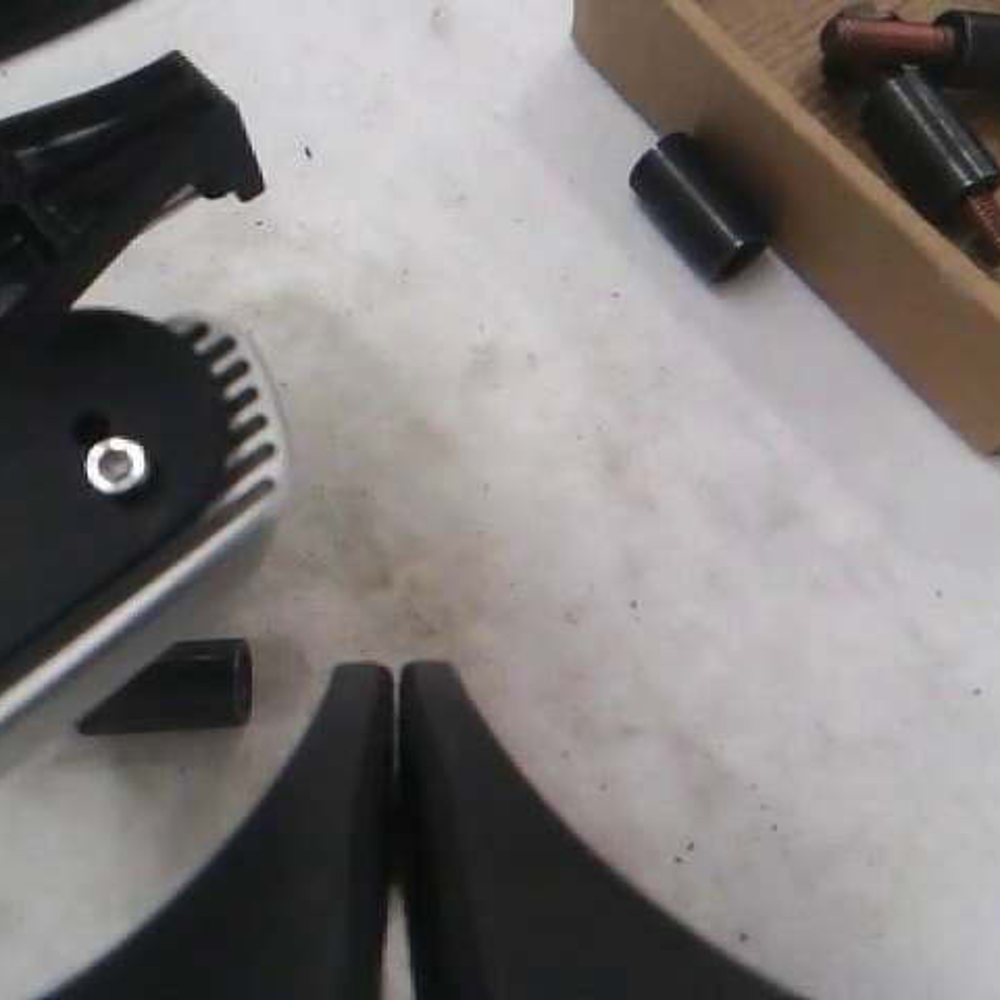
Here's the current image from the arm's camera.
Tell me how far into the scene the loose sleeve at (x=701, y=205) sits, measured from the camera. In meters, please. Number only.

0.241

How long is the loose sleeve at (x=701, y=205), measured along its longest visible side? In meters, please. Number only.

0.037

